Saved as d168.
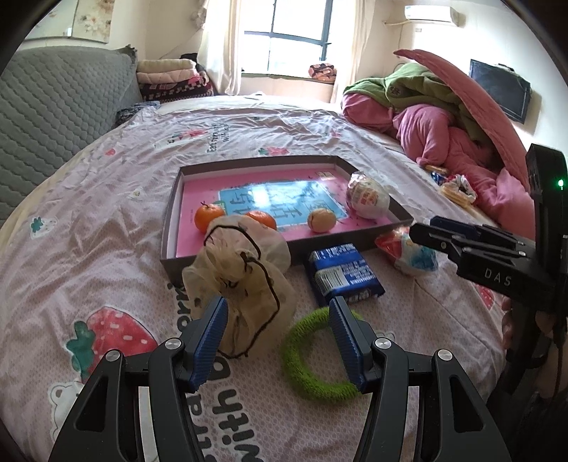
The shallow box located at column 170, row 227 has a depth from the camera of 231 millimeters.
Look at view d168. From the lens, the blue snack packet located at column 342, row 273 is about 191 millimeters away.
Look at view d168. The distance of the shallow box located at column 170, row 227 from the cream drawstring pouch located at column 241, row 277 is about 127 millimeters.
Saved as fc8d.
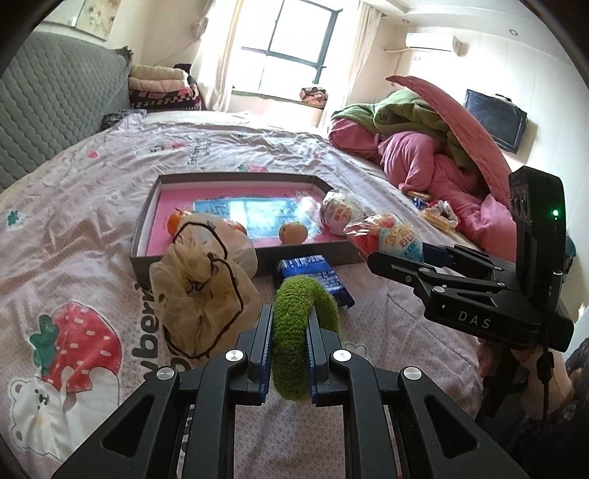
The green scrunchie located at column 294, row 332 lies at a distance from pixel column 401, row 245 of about 116 millimeters.
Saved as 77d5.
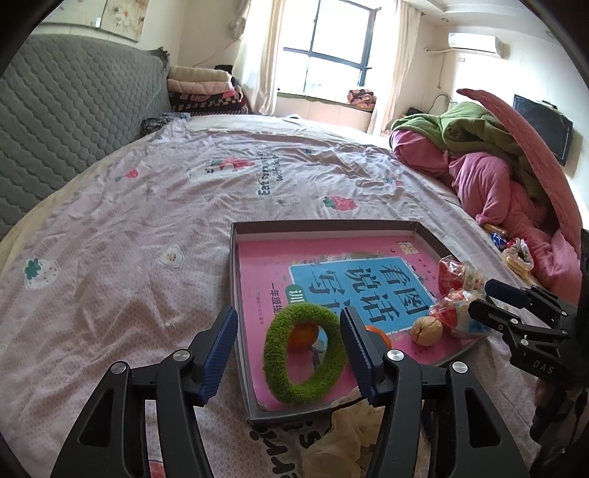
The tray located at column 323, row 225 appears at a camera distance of 309 millimeters.
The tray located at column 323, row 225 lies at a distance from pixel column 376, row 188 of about 292 millimeters.
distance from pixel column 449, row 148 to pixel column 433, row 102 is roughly 2807 millimeters
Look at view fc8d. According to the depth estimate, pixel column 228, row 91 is 2045 millimeters from the camera.
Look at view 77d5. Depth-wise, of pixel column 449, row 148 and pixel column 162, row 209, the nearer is pixel column 162, row 209.
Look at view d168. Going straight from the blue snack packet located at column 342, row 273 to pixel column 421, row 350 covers 111 millimeters.
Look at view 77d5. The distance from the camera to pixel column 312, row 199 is 413 millimeters.
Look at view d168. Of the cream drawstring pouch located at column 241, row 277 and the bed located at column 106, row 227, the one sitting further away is the bed.
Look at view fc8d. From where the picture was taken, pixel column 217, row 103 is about 2039 millimeters away.
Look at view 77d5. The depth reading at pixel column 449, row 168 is 700 millimeters.
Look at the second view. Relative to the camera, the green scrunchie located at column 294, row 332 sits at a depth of 96 millimeters.
